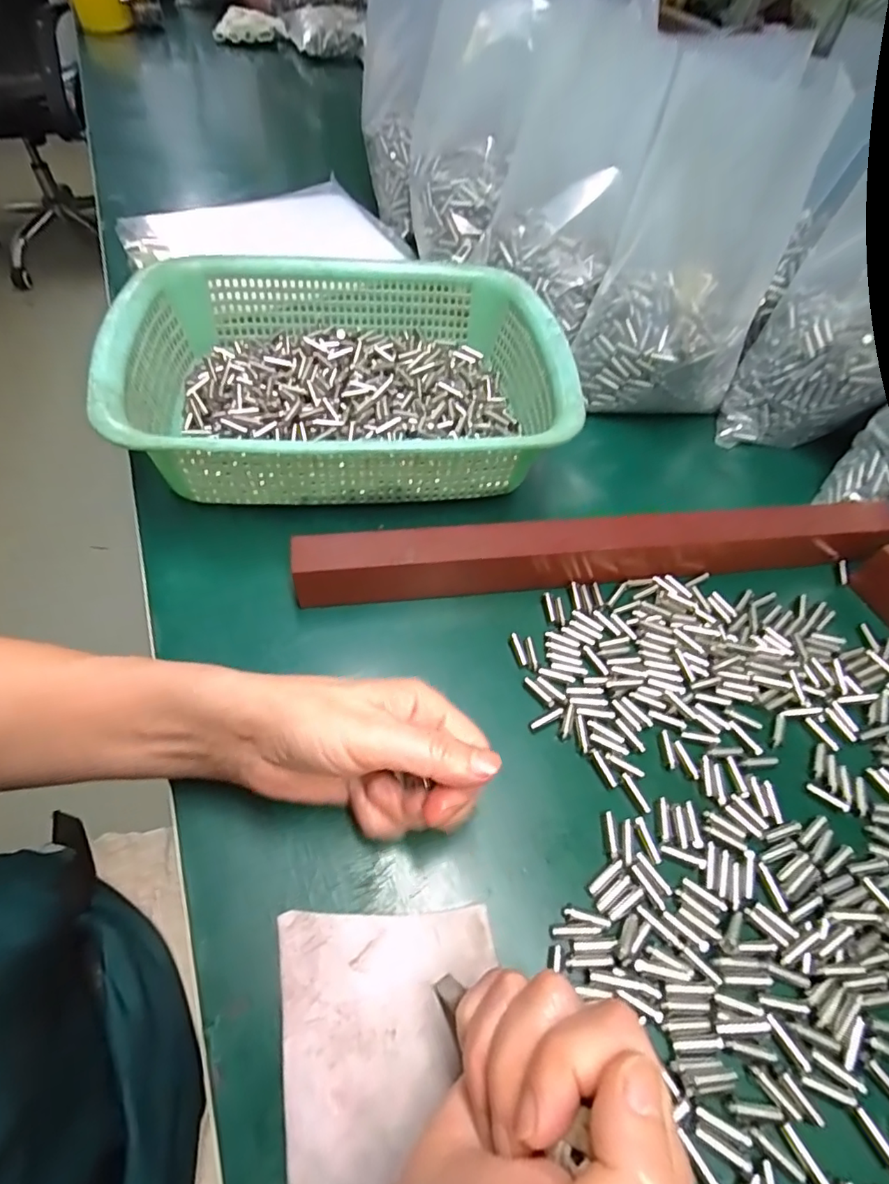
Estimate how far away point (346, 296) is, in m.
0.36
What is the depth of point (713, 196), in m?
0.34
